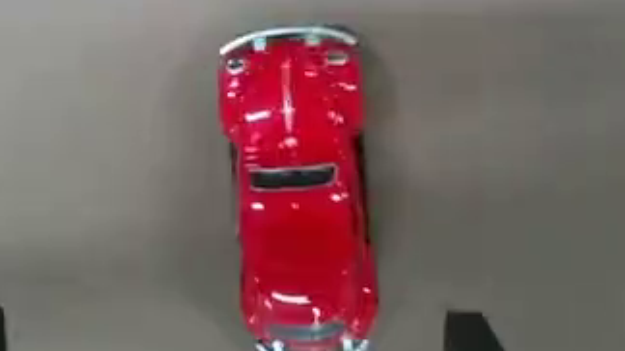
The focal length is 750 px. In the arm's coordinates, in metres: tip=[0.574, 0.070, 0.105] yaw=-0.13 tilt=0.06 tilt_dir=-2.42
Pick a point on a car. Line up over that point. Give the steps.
Car: pixel (294, 188)
Spot straight below the gripper: (257, 200)
Offset right in the picture ~ 0.012 m
Offset up in the picture ~ 0.005 m
Picture right, in the arm's axes = (cos(yaw), sin(yaw)) = (cos(-0.13), sin(-0.13)) = (0.992, -0.130)
Picture up, in the arm's axes = (-sin(yaw), cos(yaw)) = (0.130, 0.992)
Move = offset right * picture right + offset up * picture up = 0.012 * (0.992, -0.130) + 0.005 * (0.130, 0.992) = (0.013, 0.003) m
Goal = tip + move = (0.574, 0.070) + (0.013, 0.003) = (0.587, 0.073) m
Distance to move = sqrt(0.013**2 + 0.003**2) = 0.013 m
Already lined up (within 0.02 m)? 0.013 < 0.02, so yes
